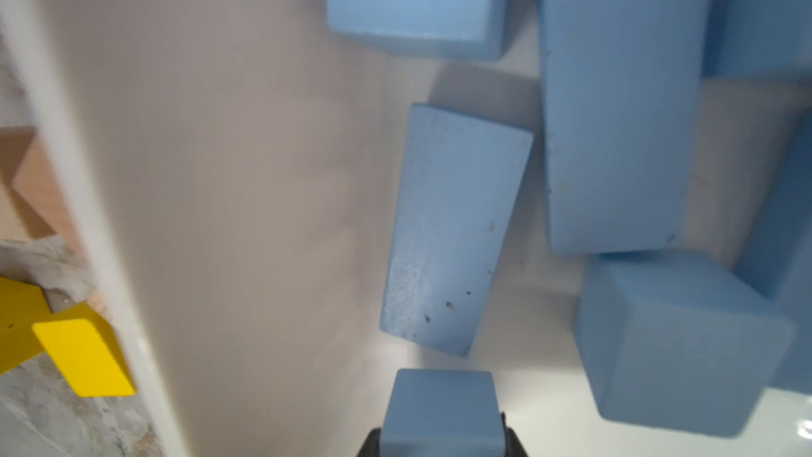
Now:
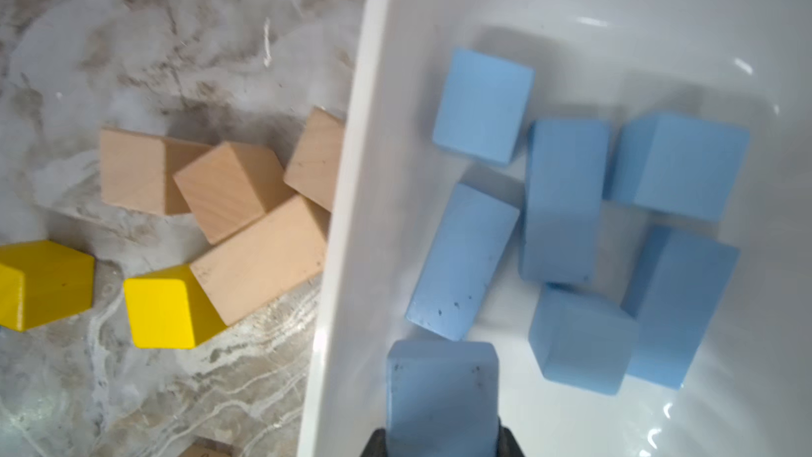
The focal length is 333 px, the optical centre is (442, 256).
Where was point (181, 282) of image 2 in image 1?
[87, 322]
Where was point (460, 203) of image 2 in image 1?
[427, 141]
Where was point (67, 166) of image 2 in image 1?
out of view
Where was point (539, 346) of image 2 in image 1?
[592, 363]
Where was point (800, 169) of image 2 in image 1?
out of view
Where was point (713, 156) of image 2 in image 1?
out of view
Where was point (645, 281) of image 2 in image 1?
[793, 225]
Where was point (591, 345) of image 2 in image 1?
[689, 364]
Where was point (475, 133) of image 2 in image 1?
out of view
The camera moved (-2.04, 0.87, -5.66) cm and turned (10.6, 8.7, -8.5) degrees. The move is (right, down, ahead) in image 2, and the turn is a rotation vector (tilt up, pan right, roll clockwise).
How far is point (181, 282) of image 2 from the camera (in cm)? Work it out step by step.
Match in image 1: (87, 322)
Lens distortion: small
Corrected for the turn = (87, 322) rotated by (-10.6, -8.7, 8.5) degrees = (-79, 338)
Disparity in x = -79 - 181 = -260 px
Pixels from centre = -79 - 442 = -521 px
Depth = (focal length * move right - pixels from centre * move ahead) / disparity = (333 * (-2.04) - (-521) * (-5.66)) / (-260) = (-679.32 - 2948.86) / (-260) = -3628.18 / (-260) = 14.0 cm
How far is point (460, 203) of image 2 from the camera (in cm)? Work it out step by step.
Match in image 1: (427, 141)
Lens distortion: small
Corrected for the turn = (427, 141) rotated by (-10.6, -8.7, 8.5) degrees = (390, 201)
Disparity in x = 390 - 460 = -70 px
Pixels from centre = 390 - 442 = -52 px
Depth = (focal length * move right - pixels from centre * move ahead) / disparity = (333 * (-2.04) - (-52) * (-5.66)) / (-70) = (-679.32 - 294.32) / (-70) = -973.64 / (-70) = 13.9 cm
